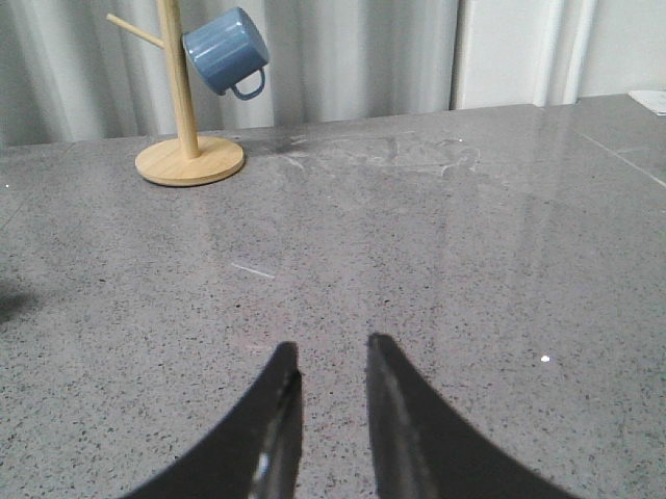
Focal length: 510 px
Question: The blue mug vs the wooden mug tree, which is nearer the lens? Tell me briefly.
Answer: The blue mug sits closer.

